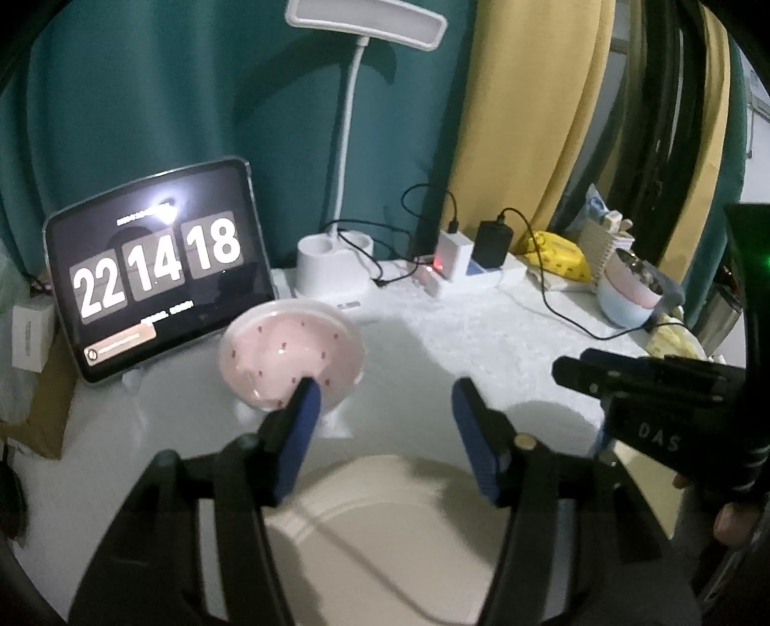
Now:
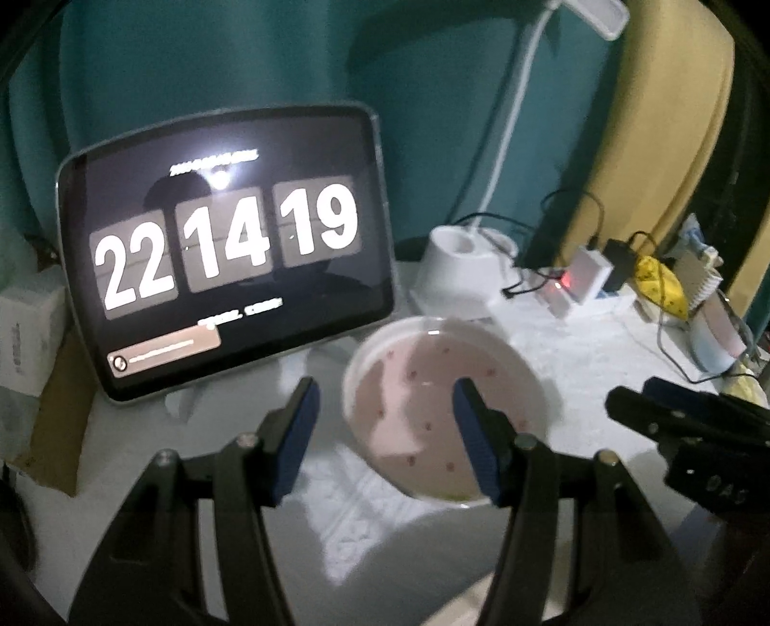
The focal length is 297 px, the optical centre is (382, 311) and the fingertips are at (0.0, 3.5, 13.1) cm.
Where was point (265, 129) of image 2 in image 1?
[173, 186]
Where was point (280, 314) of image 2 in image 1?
[192, 312]
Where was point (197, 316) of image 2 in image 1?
[140, 317]
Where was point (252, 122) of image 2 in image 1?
[165, 182]
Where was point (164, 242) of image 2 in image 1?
[116, 269]
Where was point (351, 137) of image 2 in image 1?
[230, 182]
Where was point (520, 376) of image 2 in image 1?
[355, 336]
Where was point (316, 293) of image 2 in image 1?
[216, 295]
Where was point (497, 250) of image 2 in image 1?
[351, 247]
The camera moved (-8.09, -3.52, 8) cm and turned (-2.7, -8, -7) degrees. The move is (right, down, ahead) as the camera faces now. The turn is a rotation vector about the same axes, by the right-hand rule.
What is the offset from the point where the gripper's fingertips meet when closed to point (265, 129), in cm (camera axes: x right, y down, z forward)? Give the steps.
In image 1: (173, 186)
Lens distortion: too large to triangulate
Depth by eye ≈ 16.1 cm
Right of the camera ≈ -7.9 cm
Down from the camera ≈ -12.2 cm
Offset = (right, down, depth) − fingertips = (-7.9, -12.2, 16.1) − (0.0, 3.5, 13.1) = (-7.9, -15.7, 3.0) cm
If I closed now, would that point be between the fingertips? no
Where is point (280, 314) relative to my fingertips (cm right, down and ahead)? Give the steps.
In image 1: (192, 312)
Lens distortion: too large to triangulate
Depth by eye ≈ 19.8 cm
Right of the camera ≈ -7.1 cm
Down from the camera ≈ 0.3 cm
Offset = (right, down, depth) − fingertips = (-7.1, 0.3, 19.8) − (0.0, 3.5, 13.1) = (-7.1, -3.2, 6.7) cm
If I closed now, would that point be between the fingertips? no
